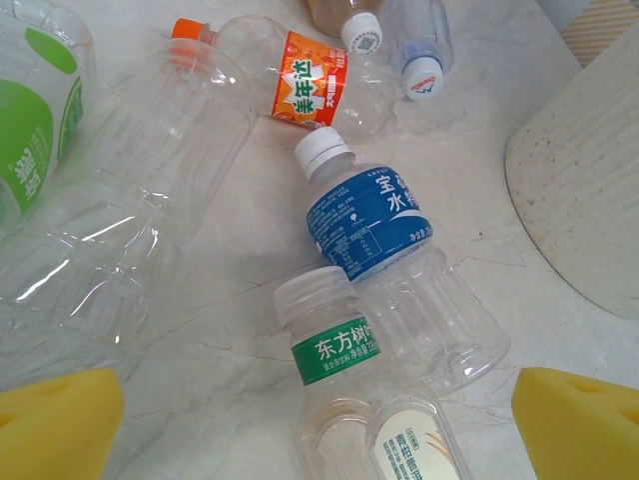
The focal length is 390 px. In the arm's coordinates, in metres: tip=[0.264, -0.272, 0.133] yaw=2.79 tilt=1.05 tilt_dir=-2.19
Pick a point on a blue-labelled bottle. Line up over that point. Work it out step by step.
Blue-labelled bottle: at (369, 227)
Spot straight below the gripper: (215, 430)
Gap right in the picture ~ 0.055 m
Gap up in the picture ~ 0.089 m
Picture right, in the arm's axes = (cos(yaw), sin(yaw)) = (cos(2.79), sin(2.79)) = (-0.939, 0.344)
Picture up, in the arm's axes = (-sin(yaw), cos(yaw)) = (-0.344, -0.939)
Move = gap right * picture right + gap up * picture up = 0.055 * (-0.939, 0.344) + 0.089 * (-0.344, -0.939) = (-0.082, -0.065) m
New position = tip + move = (0.264, -0.272) + (-0.082, -0.065) = (0.182, -0.337) m
Distance to move = sqrt((-0.082)**2 + (-0.065)**2) = 0.105 m
Already lined up (within 0.02 m)? 0.105 >= 0.02, so no
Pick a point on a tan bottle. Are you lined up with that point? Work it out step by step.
Tan bottle: at (346, 19)
Spot straight below the gripper: (215, 430)
Gap right in the picture ~ 0.060 m
Gap up in the picture ~ 0.300 m
Picture right, in the arm's axes = (cos(yaw), sin(yaw)) = (cos(2.79), sin(2.79)) = (-0.939, 0.344)
Picture up, in the arm's axes = (-sin(yaw), cos(yaw)) = (-0.344, -0.939)
Move = gap right * picture right + gap up * picture up = 0.060 * (-0.939, 0.344) + 0.300 * (-0.344, -0.939) = (-0.160, -0.261) m
New position = tip + move = (0.264, -0.272) + (-0.160, -0.261) = (0.104, -0.533) m
Distance to move = sqrt((-0.160)**2 + (-0.261)**2) = 0.306 m
Lined up (within 0.02 m)? 0.306 >= 0.02, so no
